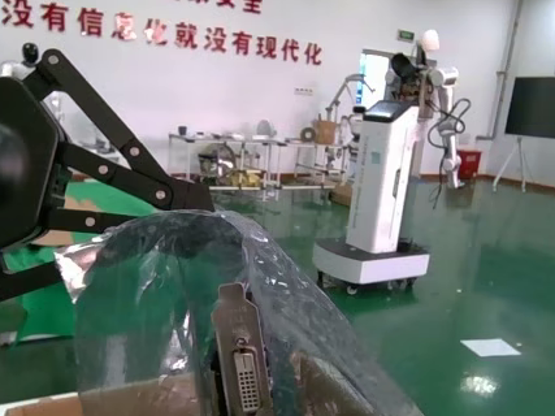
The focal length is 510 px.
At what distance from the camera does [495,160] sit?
7.91 metres

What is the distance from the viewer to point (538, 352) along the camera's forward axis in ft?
8.68

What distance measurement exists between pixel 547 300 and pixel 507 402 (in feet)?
5.22

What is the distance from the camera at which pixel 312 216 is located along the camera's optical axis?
526.1 centimetres

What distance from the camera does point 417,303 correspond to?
319.4 cm

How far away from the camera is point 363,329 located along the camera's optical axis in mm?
2740

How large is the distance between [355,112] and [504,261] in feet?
9.60

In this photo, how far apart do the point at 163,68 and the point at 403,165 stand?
3.67 meters

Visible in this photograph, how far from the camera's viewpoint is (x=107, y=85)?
5.71 meters

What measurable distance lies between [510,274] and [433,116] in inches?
62.13

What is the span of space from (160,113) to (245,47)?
1.28 m

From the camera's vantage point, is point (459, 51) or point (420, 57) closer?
point (420, 57)

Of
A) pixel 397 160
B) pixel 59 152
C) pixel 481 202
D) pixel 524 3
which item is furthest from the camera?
pixel 524 3

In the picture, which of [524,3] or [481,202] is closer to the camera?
[481,202]

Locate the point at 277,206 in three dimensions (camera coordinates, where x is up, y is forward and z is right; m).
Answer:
(0.015, 5.621, -0.005)

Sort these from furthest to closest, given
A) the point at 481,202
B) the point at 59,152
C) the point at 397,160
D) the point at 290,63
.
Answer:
the point at 481,202, the point at 290,63, the point at 397,160, the point at 59,152

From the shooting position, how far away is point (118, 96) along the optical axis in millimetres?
5764

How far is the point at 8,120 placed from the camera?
211mm

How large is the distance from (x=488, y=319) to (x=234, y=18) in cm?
452.2

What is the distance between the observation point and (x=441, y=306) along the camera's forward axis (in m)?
3.20

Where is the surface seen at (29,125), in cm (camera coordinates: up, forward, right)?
(3.5, 21.3, -10.5)

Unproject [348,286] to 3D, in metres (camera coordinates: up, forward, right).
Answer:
(-0.509, 3.280, 0.458)

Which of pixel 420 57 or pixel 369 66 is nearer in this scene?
pixel 420 57
